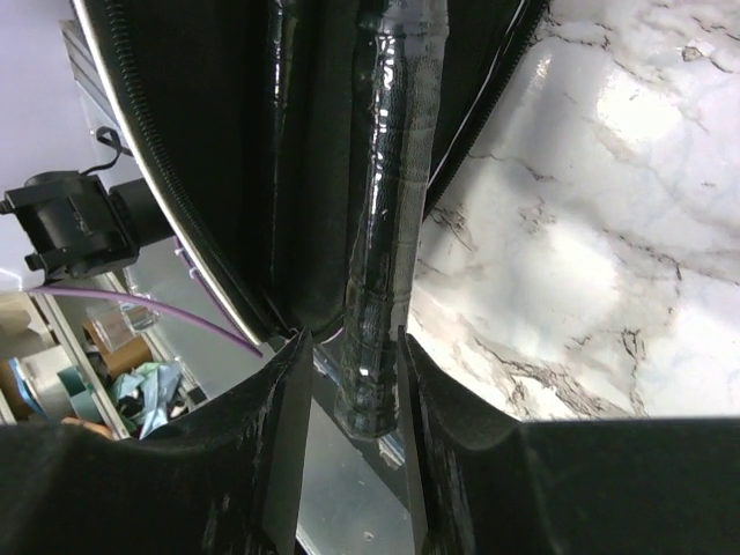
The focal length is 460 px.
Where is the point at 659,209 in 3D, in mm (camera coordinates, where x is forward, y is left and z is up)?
(150, -96, 23)

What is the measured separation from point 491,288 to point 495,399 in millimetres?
70

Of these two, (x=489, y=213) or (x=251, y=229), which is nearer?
(x=251, y=229)

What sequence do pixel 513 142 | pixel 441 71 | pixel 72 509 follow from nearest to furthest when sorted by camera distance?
pixel 72 509 → pixel 441 71 → pixel 513 142

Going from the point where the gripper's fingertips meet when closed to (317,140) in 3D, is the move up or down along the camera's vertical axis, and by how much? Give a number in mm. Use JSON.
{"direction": "up", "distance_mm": 67}

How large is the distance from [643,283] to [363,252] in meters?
0.103

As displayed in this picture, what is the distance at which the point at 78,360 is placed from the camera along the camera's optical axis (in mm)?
2004

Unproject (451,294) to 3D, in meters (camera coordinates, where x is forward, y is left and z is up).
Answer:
(0.241, -0.041, -0.008)

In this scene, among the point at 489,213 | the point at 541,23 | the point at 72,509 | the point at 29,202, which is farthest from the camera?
the point at 29,202

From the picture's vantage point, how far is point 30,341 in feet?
6.878

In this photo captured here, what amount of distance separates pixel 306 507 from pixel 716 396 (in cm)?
58.2

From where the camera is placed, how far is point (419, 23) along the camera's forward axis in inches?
4.53

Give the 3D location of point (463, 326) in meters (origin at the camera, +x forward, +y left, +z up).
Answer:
(0.245, -0.049, -0.025)

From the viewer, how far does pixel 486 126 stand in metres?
0.184

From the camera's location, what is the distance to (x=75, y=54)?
0.553 m

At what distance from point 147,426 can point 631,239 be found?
2.197 m

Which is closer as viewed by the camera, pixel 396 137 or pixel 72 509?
pixel 72 509

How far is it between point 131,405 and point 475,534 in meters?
2.341

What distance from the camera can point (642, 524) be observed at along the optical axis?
29 mm

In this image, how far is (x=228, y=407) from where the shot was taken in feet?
0.278

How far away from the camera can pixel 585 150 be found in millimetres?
160

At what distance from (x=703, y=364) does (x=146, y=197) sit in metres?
0.424

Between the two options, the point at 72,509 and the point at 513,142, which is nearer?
the point at 72,509

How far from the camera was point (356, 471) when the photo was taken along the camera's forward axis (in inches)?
17.17

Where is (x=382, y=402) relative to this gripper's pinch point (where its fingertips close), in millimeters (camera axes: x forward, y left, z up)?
(33, -10, -30)

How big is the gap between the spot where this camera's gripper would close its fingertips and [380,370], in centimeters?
3.0

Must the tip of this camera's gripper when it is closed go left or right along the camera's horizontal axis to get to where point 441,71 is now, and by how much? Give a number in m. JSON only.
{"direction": "right", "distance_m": 0.025}
